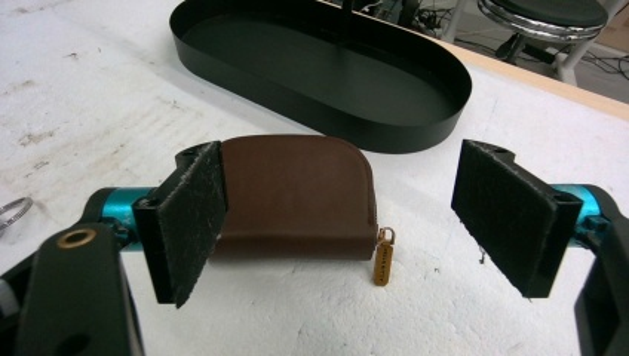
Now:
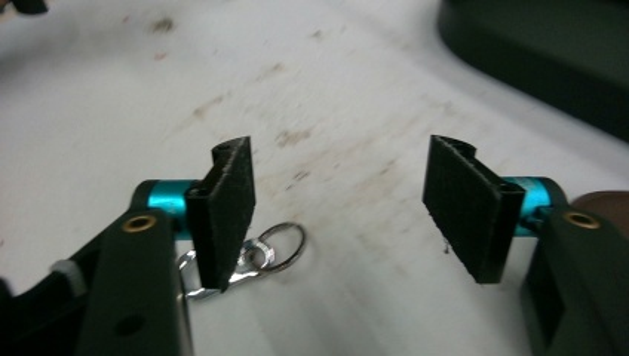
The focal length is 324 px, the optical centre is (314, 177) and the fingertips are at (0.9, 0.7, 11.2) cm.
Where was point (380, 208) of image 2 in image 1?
[108, 177]
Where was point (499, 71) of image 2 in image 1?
[211, 77]
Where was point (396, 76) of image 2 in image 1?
[139, 84]
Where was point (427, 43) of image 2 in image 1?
[168, 60]
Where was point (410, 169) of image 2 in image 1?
[136, 148]
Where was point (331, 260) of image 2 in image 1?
[59, 218]
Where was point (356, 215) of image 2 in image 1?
[86, 185]
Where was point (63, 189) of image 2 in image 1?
out of view
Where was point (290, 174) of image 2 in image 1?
[29, 165]
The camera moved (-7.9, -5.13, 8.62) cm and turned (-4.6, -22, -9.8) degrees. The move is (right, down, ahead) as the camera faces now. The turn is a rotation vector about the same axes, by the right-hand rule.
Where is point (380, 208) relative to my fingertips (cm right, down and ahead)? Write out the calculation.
Same point in image 1: (108, 177)
Lens distortion: small
Without the rotation = (108, 177) rotated by (4.6, 22, 9.8) degrees = (258, 132)
Parallax in x = 258 - 380 = -122 px
Pixels from centre = 258 - 314 = -56 px
Depth = (focal length * move right - pixels from centre * move ahead) / parallax = (324 * (-7.9) - (-56) * 8.62) / (-122) = (-2559.6 - (-482.72)) / (-122) = -2076.88 / (-122) = 17.0 cm
Right of the camera = (x - centre x) * depth / focal length = (380 - 314) * 17.0 / 324 = 3.5 cm
Down from the camera = (y - centre y) * depth / focal length = (208 - 177) * 17.0 / 324 = 1.6 cm
Offset = (right, down, depth) - fingertips = (3.5, 1.6, 17.0) - (0.9, 0.7, 11.2) = (2.6, 0.9, 5.8) cm
Between the fingers? no
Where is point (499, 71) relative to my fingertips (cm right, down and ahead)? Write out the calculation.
Same point in image 1: (211, 77)
Lens distortion: small
Without the rotation = (211, 77) rotated by (4.6, 22, 9.8) degrees = (358, 46)
Parallax in x = 358 - 499 = -141 px
Pixels from centre = 358 - 314 = 44 px
Depth = (focal length * move right - pixels from centre * move ahead) / parallax = (324 * (-7.9) - 44 * 8.62) / (-141) = (-2559.6 - 379.28) / (-141) = -2938.88 / (-141) = 20.8 cm
Right of the camera ≈ 12.0 cm
Down from the camera ≈ -6.9 cm
Offset = (right, down, depth) - fingertips = (12.0, -6.9, 20.8) - (0.9, 0.7, 11.2) = (11.1, -7.6, 9.6) cm
Between the fingers? no
